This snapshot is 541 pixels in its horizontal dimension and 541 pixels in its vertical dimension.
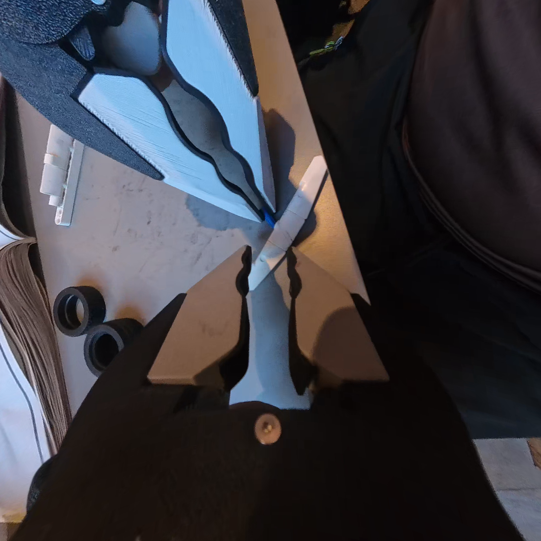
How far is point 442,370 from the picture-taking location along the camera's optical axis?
219mm

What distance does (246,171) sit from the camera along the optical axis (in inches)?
5.25

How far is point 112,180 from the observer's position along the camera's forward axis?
19.8 centimetres

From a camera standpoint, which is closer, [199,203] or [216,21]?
[216,21]

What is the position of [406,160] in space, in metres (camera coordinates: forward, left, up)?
(0.199, -0.120, 0.097)

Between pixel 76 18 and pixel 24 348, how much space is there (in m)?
0.240

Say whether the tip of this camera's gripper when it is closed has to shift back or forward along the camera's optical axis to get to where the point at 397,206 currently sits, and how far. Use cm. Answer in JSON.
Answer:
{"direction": "forward", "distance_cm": 6.6}

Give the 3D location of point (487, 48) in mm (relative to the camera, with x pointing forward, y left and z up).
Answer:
(123, -118, 120)

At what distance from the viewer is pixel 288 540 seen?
1.44 inches

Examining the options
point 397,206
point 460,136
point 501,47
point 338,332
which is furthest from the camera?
point 397,206

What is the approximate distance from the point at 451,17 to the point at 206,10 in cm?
16.1

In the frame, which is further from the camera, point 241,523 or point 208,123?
point 208,123

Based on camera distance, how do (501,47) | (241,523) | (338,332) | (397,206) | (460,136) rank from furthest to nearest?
(397,206)
(460,136)
(501,47)
(338,332)
(241,523)

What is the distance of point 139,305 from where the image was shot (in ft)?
0.624

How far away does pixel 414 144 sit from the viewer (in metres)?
0.185

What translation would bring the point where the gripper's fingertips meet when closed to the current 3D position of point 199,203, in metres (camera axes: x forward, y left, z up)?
(0.022, 0.054, 0.036)

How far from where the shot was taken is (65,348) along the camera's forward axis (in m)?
0.213

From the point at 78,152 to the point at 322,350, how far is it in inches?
10.41

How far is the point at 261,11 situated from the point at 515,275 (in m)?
0.268

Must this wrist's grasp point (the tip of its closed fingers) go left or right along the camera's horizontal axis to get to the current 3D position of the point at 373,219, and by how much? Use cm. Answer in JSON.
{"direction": "right", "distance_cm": 10.5}

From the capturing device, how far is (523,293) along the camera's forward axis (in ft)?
0.598

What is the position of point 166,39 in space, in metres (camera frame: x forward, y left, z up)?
(0.089, 0.041, 0.090)

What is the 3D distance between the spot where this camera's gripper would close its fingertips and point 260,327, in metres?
0.057

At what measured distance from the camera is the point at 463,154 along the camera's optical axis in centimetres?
15.0

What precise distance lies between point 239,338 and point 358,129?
23.0 cm

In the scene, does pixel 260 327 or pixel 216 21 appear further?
pixel 260 327

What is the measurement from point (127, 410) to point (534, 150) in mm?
205
